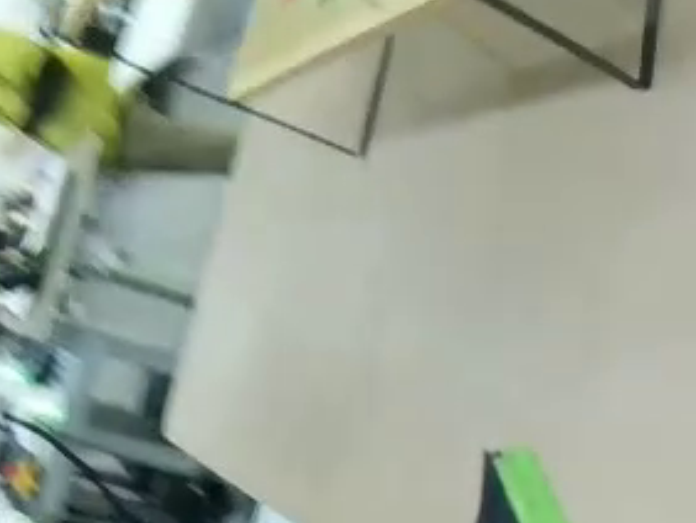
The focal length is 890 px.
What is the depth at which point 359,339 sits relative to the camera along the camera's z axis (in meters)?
0.83

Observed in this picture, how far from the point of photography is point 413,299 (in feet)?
2.53

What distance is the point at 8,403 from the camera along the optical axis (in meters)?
2.37

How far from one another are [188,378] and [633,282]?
0.76 m

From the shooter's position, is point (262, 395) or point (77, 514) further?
point (77, 514)

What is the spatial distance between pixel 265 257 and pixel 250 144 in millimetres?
231

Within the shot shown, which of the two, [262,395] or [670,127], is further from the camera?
[262,395]

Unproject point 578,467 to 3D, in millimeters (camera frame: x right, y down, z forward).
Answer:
(148, 128, 540)

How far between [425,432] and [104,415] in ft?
6.48

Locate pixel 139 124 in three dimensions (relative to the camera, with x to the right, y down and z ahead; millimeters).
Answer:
(-648, -432, 2710)

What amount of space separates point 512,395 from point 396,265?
8.70 inches

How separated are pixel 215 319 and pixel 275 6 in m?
0.49

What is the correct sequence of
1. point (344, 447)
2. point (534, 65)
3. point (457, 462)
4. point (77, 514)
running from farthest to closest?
point (77, 514) > point (344, 447) > point (534, 65) > point (457, 462)

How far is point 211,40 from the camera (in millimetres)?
1982

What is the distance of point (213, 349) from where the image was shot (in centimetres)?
114.4

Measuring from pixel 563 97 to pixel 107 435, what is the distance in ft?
6.50

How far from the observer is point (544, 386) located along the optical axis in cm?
59.4

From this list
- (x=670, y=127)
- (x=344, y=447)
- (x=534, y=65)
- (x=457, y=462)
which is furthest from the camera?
(x=344, y=447)

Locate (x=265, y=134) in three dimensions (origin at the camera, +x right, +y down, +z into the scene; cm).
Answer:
(-11.1, -17.3, 120.1)

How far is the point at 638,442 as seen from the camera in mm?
506

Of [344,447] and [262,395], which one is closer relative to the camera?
[344,447]

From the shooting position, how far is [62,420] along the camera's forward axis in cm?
227.7

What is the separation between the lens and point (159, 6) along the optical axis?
2.06m
